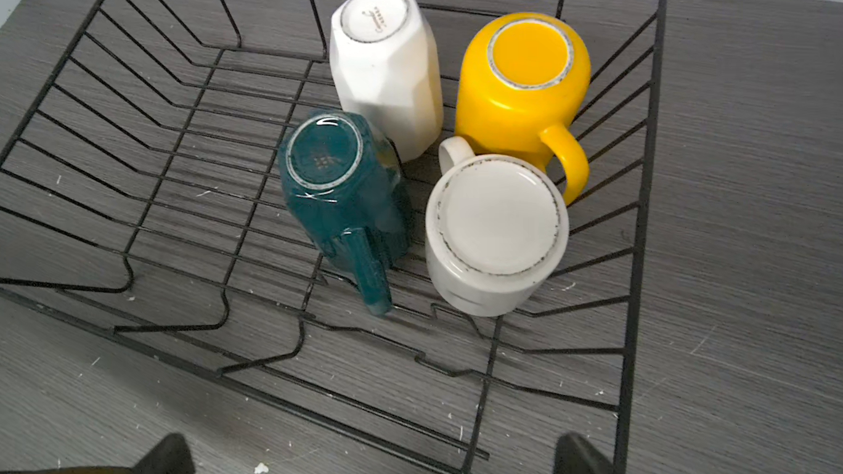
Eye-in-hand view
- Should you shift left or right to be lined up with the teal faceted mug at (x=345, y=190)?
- left
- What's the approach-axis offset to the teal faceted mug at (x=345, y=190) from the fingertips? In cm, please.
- around 15.3 centimeters
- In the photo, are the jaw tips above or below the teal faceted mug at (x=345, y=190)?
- below
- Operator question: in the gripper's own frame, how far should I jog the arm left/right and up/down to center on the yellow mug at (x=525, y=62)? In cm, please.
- right 9.7 centimeters and up 5.2 centimeters
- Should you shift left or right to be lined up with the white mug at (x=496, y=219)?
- right
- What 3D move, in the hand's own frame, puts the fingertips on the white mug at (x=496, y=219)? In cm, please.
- right 7.5 centimeters, down 2.3 centimeters and forward 15.3 centimeters
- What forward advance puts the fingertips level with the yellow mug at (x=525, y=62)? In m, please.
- around 0.206 meters
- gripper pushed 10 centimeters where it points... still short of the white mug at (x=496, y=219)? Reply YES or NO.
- YES
